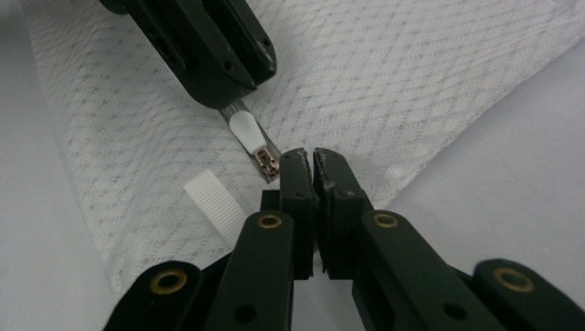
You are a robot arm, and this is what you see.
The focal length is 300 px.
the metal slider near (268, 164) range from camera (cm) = 10.8
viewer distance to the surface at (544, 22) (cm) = 12.4
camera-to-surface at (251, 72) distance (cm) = 11.2
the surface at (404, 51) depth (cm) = 13.2
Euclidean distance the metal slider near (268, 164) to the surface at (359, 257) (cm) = 5.0
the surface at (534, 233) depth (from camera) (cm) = 9.5
